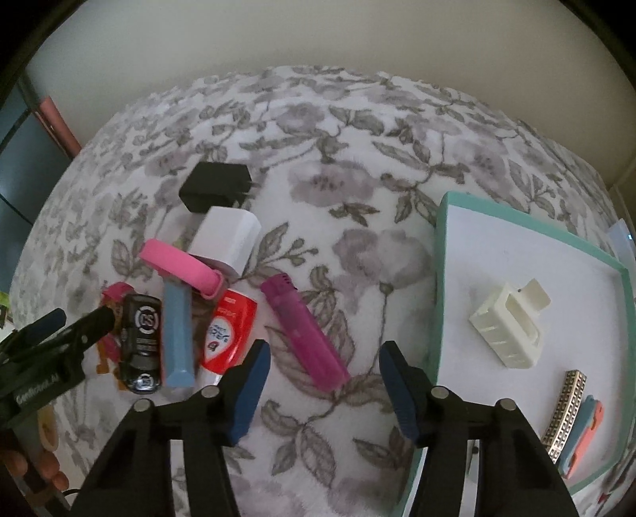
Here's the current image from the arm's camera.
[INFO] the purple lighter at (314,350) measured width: 0.8 inches
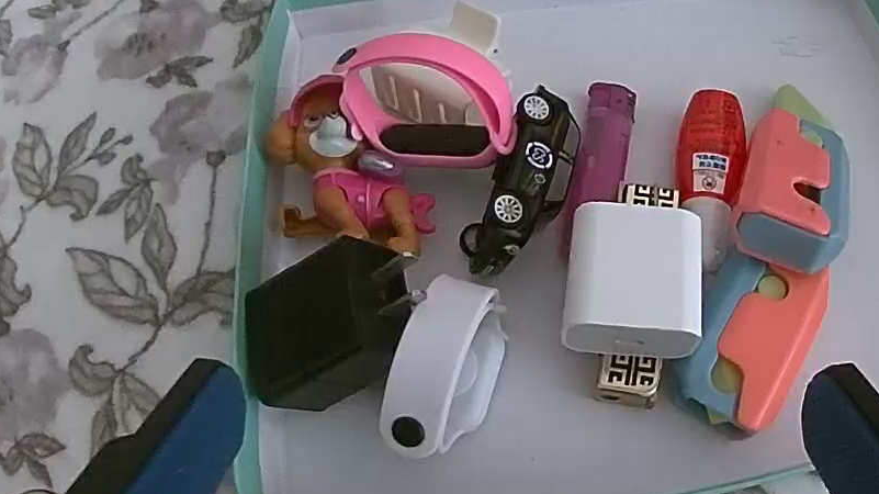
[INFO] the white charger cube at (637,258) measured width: 1.6 inches
